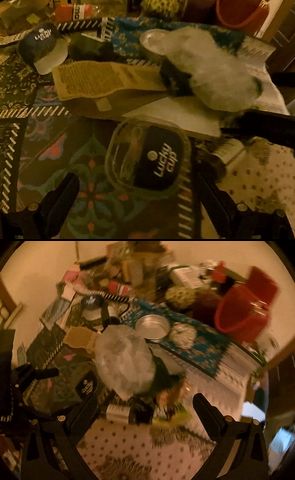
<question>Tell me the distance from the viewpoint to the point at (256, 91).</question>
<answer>10.7 cm</answer>
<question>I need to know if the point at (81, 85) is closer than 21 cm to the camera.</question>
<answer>yes</answer>
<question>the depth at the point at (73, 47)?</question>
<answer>17.5 cm</answer>
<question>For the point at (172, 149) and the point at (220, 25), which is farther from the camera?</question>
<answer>the point at (220, 25)</answer>
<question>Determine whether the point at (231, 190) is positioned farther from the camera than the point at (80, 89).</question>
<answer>yes</answer>
